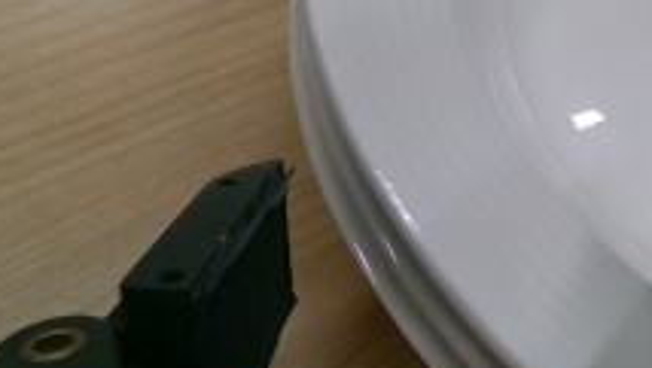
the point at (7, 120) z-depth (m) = 0.149
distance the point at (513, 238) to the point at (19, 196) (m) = 0.101
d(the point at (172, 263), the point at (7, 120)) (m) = 0.093
